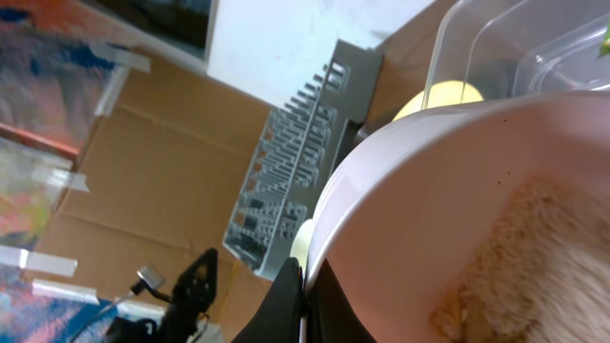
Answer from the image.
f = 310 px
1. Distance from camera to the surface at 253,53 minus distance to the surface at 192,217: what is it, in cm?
-19.8 cm
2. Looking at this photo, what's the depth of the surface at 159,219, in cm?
104.8 cm
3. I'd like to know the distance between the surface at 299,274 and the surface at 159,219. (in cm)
109.0 cm
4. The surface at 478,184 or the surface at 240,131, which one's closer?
the surface at 478,184
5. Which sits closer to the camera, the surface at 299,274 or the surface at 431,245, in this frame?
the surface at 299,274
